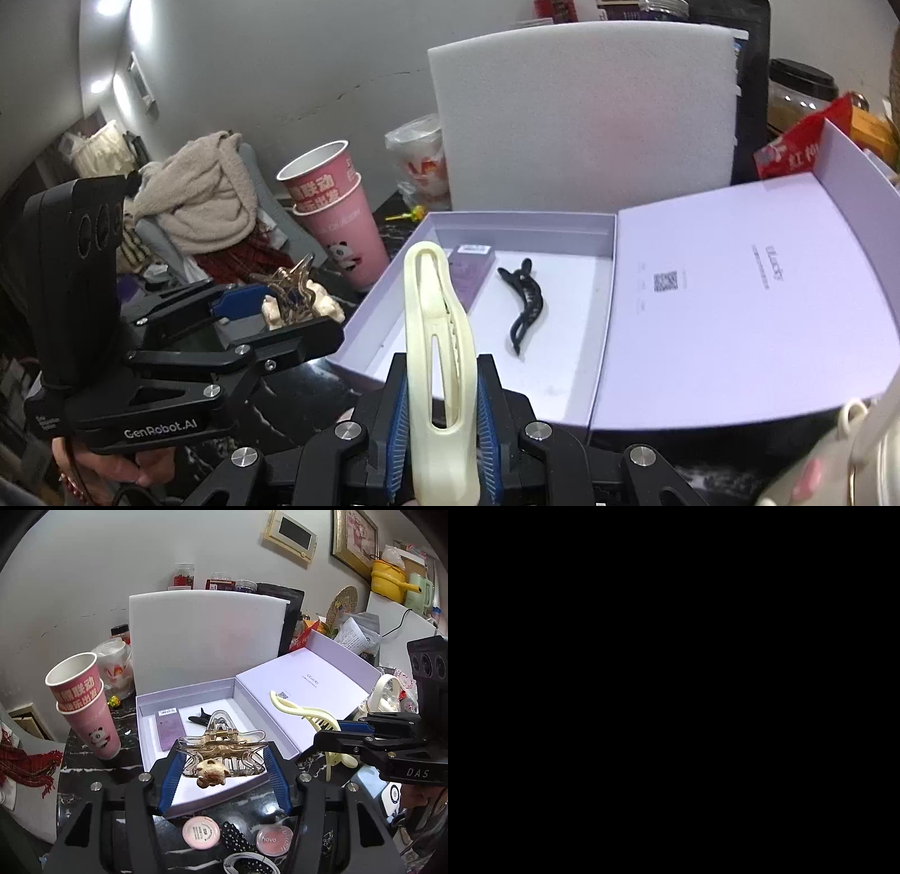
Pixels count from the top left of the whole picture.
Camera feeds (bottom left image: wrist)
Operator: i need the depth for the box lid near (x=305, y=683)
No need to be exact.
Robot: The camera is 33 cm from the box lid near (x=305, y=683).
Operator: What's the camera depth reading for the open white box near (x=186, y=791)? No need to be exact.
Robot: It's about 23 cm away.
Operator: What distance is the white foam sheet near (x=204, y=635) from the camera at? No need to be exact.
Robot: Close to 34 cm.
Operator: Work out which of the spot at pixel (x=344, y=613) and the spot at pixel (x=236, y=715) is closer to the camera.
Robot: I'd say the spot at pixel (x=236, y=715).
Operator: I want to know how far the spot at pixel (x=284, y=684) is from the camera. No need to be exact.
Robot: Estimated at 34 cm.
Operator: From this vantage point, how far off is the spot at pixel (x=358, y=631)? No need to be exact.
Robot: Approximately 38 cm.
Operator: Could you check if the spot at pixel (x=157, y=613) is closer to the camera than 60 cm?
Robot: yep
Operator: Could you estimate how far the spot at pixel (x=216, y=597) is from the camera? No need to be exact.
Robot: 30 cm from the camera.
